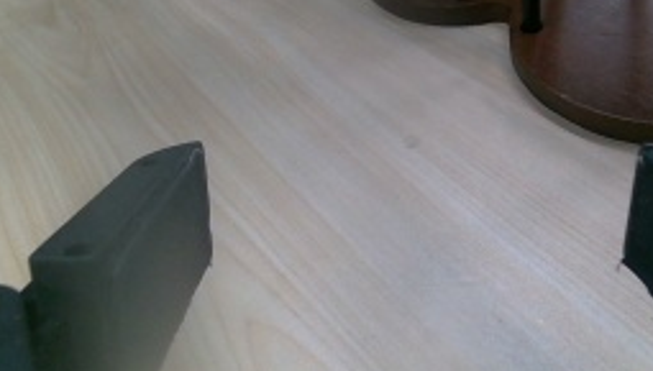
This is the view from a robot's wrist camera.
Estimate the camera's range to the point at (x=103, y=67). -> 287 mm
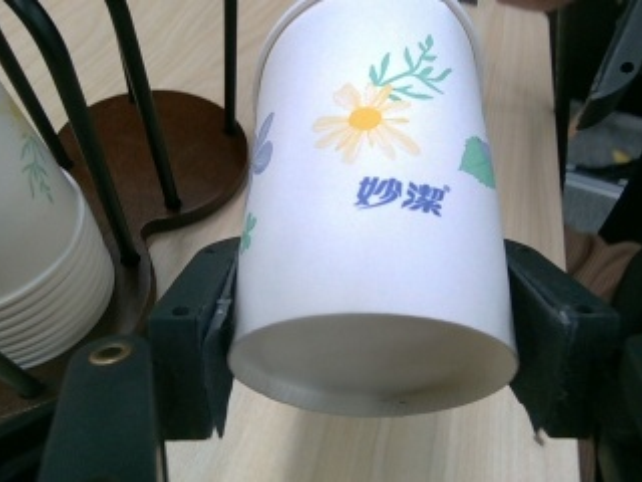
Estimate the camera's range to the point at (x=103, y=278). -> 180 mm
